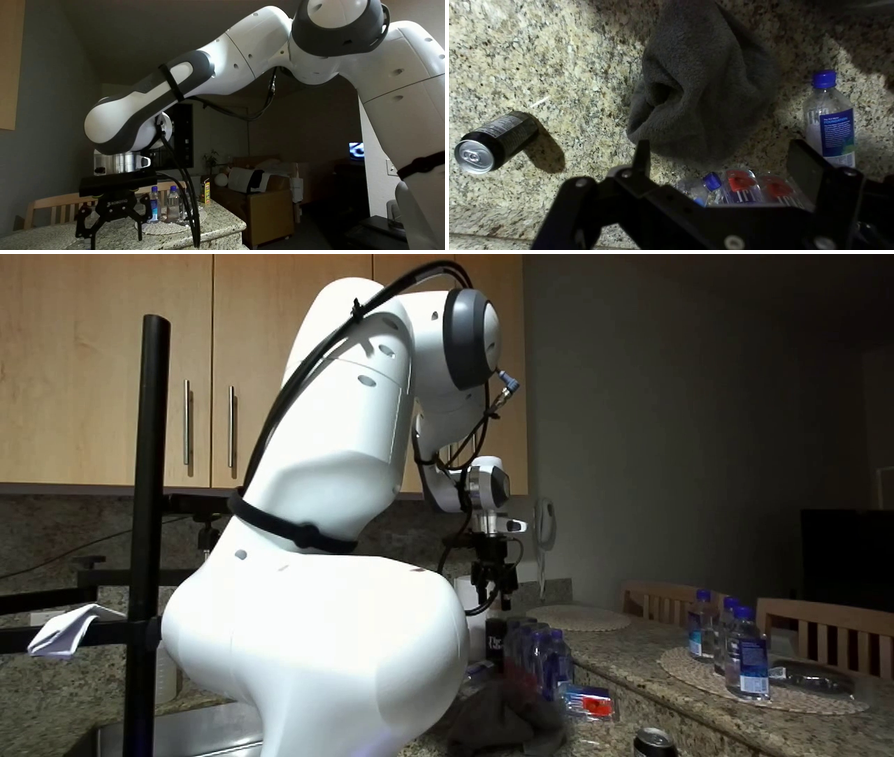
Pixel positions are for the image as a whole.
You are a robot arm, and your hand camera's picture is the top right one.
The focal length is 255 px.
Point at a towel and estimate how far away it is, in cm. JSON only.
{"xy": [706, 80], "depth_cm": 32.5}
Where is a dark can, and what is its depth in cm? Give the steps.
Location: (498, 142)
Endpoints: (487, 123), (506, 161)
Size in the image = √((506 - 487)² + (161 - 123)²) = 42 px
True size ≈ 6.5 cm
Depth = focal length · true size / size in the image = 255 · 6.5 / 42 = 39.5 cm
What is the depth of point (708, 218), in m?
0.080
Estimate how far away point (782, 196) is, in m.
0.419
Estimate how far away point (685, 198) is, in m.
0.092
